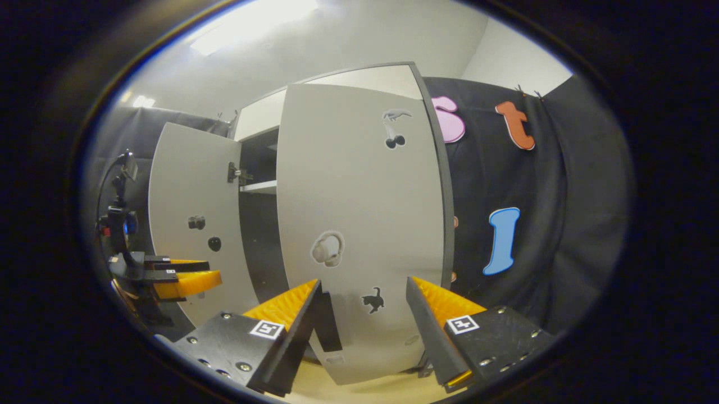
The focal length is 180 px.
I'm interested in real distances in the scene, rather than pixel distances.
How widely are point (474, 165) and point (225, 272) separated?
0.844 metres

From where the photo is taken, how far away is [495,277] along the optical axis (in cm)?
54.2

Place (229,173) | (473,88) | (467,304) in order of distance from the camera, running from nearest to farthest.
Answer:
(467,304) → (229,173) → (473,88)

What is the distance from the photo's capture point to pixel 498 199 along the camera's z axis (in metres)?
0.522

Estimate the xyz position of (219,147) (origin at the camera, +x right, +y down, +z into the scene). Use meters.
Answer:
(-0.362, -0.171, 0.332)

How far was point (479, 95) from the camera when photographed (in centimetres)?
49.1

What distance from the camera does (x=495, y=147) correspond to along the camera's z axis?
1.655 feet

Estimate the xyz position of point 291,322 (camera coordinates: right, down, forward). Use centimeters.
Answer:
(-4.0, 7.5, 7.7)

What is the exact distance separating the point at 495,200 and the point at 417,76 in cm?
53.1

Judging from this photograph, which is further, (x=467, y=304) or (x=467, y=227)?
(x=467, y=227)

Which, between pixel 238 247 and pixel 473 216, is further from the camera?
pixel 473 216

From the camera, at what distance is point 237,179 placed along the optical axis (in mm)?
404

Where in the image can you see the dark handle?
[326,322]

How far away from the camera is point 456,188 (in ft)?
1.845

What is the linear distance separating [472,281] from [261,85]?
1.851 metres

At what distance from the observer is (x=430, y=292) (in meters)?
0.113

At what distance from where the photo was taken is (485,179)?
0.530 metres
